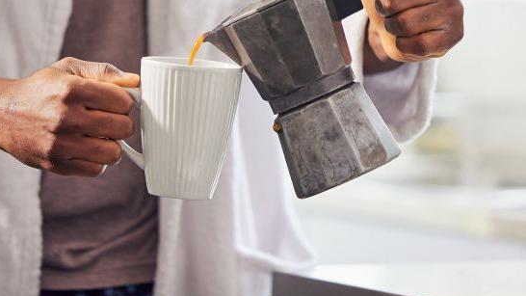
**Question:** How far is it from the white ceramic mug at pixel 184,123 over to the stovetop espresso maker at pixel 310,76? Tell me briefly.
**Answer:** I'd say 0.12 metres.

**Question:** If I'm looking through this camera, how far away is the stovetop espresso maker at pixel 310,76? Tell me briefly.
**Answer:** Approximately 1.04 metres.

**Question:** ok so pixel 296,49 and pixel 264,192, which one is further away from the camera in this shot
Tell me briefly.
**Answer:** Pixel 264,192 is more distant.

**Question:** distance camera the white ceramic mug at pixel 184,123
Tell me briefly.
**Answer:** Approximately 1.00 metres.

